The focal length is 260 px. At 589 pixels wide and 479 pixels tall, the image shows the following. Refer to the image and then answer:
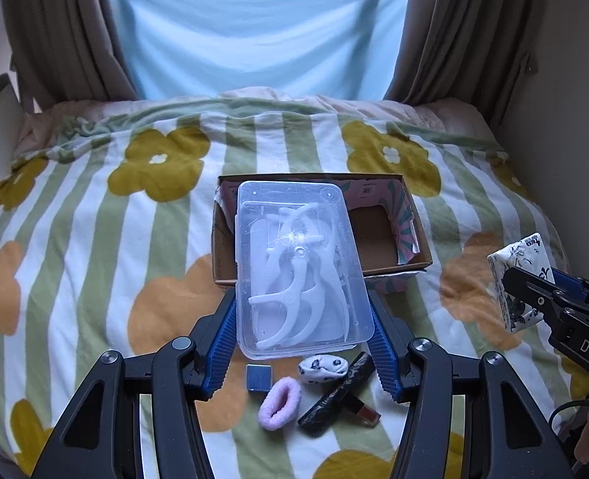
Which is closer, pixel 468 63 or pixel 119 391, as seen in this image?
pixel 119 391

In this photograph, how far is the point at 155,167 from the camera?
1.748ft

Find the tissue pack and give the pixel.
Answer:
(523, 257)

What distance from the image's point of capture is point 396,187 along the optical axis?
1.462 feet

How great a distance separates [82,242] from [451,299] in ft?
2.495

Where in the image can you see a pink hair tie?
(280,407)

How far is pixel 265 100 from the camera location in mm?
662

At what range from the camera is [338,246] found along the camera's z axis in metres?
0.120

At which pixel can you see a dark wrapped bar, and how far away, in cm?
(336, 397), 31.4 cm

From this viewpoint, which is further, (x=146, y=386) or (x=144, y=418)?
(x=144, y=418)

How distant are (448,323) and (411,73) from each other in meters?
0.804

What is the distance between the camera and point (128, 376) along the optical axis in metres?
0.066

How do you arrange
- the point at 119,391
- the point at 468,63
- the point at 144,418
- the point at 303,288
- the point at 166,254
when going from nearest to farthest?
the point at 119,391
the point at 303,288
the point at 144,418
the point at 166,254
the point at 468,63

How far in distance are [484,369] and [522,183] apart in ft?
3.282

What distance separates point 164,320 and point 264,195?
354 millimetres

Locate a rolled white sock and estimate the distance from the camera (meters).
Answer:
(323, 367), 0.337 meters

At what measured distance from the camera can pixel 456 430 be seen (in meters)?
0.261

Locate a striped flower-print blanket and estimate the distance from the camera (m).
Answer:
[93,245], 0.419 m

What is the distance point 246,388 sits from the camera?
1.088 ft

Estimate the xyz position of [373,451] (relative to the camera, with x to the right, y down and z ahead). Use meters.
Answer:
(0.107, 0.297, 0.260)

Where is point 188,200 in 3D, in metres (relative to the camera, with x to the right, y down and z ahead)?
(-0.219, -0.079, 0.502)

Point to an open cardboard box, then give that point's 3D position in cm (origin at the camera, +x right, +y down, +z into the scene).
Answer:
(408, 241), at (19.5, 0.4, 41.6)

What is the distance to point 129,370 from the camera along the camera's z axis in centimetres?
6.9
